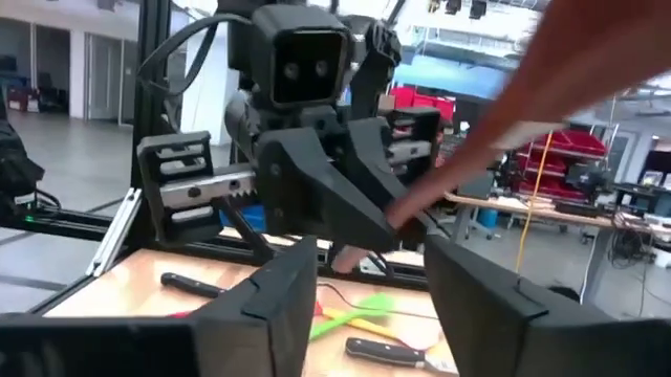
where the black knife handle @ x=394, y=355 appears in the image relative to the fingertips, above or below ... below
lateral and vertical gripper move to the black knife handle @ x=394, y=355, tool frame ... 5.9 cm to the right, 28.7 cm down
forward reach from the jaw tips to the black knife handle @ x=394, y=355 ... 22.1 cm
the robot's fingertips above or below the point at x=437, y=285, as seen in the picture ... above
